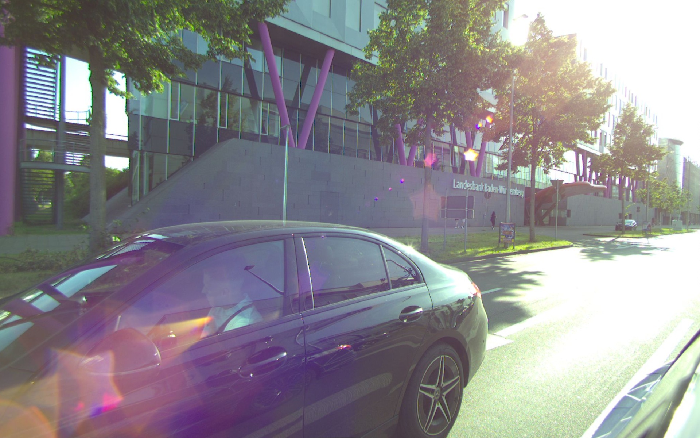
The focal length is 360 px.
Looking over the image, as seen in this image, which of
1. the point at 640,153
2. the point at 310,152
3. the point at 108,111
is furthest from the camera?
the point at 640,153

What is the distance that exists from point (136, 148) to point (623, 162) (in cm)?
3809

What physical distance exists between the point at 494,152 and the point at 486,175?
296cm

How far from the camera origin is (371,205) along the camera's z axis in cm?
2677

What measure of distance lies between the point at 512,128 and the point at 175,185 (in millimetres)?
17844

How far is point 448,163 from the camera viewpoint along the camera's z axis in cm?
3550

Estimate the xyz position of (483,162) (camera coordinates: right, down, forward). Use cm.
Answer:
(1414, -510, 3709)

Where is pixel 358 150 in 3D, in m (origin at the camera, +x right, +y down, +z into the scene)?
(1.01, -4.88, 28.41)

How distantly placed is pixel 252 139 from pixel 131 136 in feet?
20.1

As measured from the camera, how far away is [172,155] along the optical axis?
847 inches

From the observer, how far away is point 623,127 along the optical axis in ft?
108

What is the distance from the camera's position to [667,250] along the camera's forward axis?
16320mm

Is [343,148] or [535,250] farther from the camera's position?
[343,148]

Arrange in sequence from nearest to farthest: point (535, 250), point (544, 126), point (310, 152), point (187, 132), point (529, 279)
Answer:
point (529, 279) → point (535, 250) → point (544, 126) → point (187, 132) → point (310, 152)

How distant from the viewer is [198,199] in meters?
18.8

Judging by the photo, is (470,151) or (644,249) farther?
(470,151)

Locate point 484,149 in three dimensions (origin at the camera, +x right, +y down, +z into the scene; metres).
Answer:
(14.36, -6.45, 37.32)

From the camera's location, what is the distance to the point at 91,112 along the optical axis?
706 centimetres

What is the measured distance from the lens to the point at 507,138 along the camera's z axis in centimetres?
2022

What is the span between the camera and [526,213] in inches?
1713

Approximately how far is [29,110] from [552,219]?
59262 mm

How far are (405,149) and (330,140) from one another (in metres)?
11.1

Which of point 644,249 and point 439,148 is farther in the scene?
point 439,148
